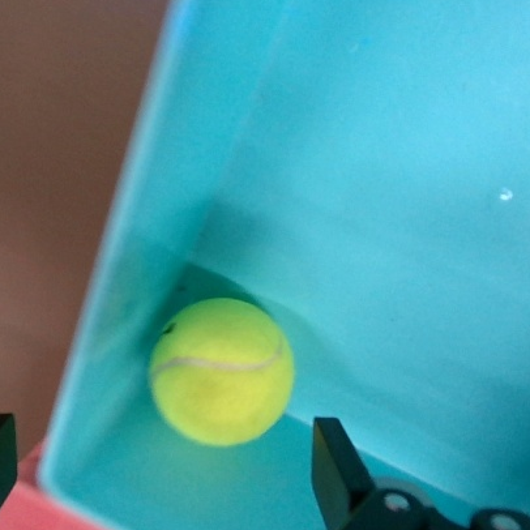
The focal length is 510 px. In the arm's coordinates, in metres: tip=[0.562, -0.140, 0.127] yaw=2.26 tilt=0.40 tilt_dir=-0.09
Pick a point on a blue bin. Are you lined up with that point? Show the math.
Blue bin: at (374, 150)
Spot straight below the gripper: (244, 268)
Error right in the picture ≈ 0.060 m
Error up in the picture ≈ 0.068 m
Picture right, in the arm's axes = (cos(yaw), sin(yaw)) = (cos(2.26), sin(2.26)) = (-0.636, 0.772)
Picture up, in the arm's axes = (-sin(yaw), cos(yaw)) = (-0.772, -0.636)
Move = error right × picture right + error up × picture up = 0.060 × (-0.636, 0.772) + 0.068 × (-0.772, -0.636) = (-0.091, 0.003) m
Goal = tip + move = (0.562, -0.140) + (-0.091, 0.003) = (0.471, -0.137) m
Length of the move = √((-0.091)² + 0.003²) = 0.091 m
Lined up (within 0.02 m)? 0.091 ≥ 0.02, so no
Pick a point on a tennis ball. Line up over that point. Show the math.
Tennis ball: at (222, 359)
Spot straight below the gripper: (244, 268)
Error right in the picture ≈ 0.001 m
Error up in the picture ≈ -0.023 m
Picture right, in the arm's axes = (cos(yaw), sin(yaw)) = (cos(2.26), sin(2.26)) = (-0.636, 0.772)
Picture up, in the arm's axes = (-sin(yaw), cos(yaw)) = (-0.772, -0.636)
Move = error right × picture right + error up × picture up = 0.001 × (-0.636, 0.772) + (-0.023) × (-0.772, -0.636) = (0.017, 0.015) m
Goal = tip + move = (0.562, -0.140) + (0.017, 0.015) = (0.579, -0.125) m
Length of the move = √(0.017² + 0.015²) = 0.023 m
Lined up to begin with (within 0.02 m)? 0.023 ≥ 0.02, so no
